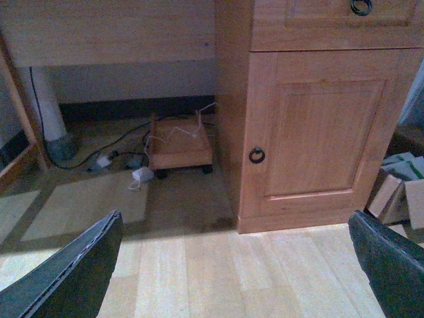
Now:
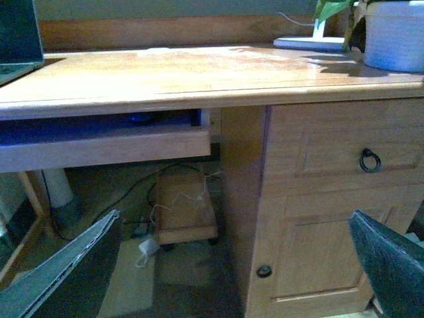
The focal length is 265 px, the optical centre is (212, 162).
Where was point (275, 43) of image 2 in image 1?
hidden
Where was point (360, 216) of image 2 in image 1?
on the gripper
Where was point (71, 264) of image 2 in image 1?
on the gripper
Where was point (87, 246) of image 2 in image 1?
on the gripper
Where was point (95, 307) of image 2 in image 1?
on the gripper
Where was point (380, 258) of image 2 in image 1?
on the gripper
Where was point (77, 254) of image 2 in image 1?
on the gripper
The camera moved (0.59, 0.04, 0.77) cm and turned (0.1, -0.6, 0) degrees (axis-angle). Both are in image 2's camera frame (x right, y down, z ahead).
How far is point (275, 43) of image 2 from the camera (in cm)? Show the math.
Same point in image 1: hidden, so can't triangulate
Depth by eye ≈ 81.2 cm
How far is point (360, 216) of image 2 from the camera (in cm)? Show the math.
Same point in image 1: it moves with the camera, so can't triangulate
Depth by eye ≈ 9.6 cm
